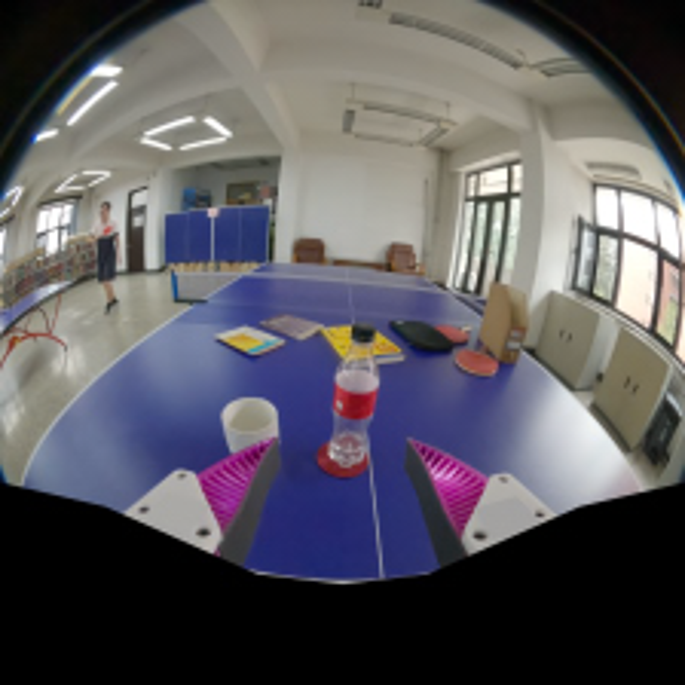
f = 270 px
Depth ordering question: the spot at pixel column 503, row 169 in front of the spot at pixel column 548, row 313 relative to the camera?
no
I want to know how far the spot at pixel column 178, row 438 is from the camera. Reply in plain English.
Around 0.41 m.
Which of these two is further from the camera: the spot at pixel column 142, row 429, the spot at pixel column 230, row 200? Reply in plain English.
the spot at pixel column 230, row 200
